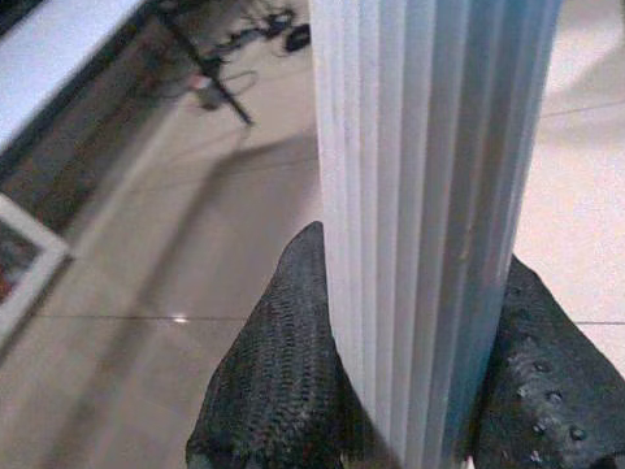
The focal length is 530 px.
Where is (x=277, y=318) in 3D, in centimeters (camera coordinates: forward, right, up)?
(6.8, -0.4, -1.1)

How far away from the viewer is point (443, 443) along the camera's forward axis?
69 millimetres

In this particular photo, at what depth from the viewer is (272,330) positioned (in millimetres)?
66

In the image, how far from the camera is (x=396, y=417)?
6.7 centimetres

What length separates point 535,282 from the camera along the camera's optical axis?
7.3cm

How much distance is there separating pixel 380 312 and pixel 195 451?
2.5cm

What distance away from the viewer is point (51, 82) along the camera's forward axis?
72.2cm

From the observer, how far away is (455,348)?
6.0cm

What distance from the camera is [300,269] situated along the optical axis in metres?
0.073

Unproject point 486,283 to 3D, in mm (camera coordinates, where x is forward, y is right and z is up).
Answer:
(56, 19, -5)

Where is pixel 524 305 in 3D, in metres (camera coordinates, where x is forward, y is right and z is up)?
(0.066, 0.027, -0.009)

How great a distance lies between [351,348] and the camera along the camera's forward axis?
6.4 cm

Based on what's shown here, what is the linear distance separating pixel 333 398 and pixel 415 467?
0.062ft

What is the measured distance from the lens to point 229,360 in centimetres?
6.6

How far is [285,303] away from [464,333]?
0.90 inches

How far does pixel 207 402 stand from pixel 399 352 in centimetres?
2.3
